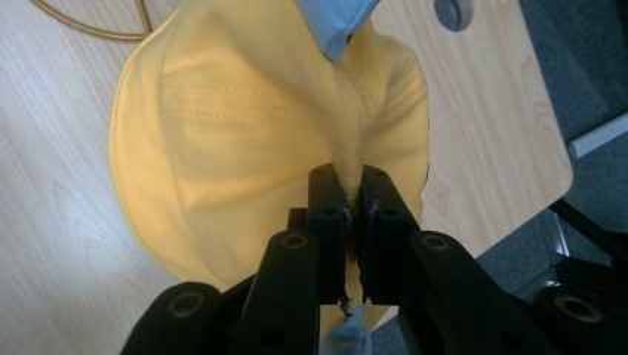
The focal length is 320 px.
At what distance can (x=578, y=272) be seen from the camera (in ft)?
3.925

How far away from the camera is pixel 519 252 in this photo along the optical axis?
1.188m

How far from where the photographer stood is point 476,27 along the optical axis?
0.342m

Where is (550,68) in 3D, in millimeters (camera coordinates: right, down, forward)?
(891, -408, 1202)

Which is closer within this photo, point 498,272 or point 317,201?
point 317,201

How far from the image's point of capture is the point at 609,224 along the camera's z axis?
1.344 metres

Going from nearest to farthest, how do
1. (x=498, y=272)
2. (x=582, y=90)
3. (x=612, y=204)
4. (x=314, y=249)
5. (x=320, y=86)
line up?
(x=314, y=249) < (x=320, y=86) < (x=498, y=272) < (x=582, y=90) < (x=612, y=204)

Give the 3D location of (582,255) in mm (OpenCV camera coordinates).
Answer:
(1071, 311, 1270)

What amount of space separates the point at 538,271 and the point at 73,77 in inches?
58.93

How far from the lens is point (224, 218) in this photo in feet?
0.477

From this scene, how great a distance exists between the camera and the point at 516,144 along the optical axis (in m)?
0.365

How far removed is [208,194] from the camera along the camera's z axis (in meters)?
0.149

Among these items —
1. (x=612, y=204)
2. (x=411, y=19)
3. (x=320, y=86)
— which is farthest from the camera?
(x=612, y=204)

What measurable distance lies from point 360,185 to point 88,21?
25.1 centimetres

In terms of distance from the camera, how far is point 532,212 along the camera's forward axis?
1.232 feet

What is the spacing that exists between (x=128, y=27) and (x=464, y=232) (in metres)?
0.364

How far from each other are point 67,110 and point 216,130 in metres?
0.167

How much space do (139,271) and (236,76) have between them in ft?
0.640

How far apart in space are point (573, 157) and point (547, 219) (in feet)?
0.875

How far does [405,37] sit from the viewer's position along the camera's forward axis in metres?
0.315

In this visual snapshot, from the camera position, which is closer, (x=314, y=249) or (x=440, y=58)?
(x=314, y=249)

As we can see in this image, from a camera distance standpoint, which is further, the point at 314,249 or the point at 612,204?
the point at 612,204

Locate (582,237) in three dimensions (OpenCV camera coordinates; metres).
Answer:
(1.075, 0.241, 1.274)
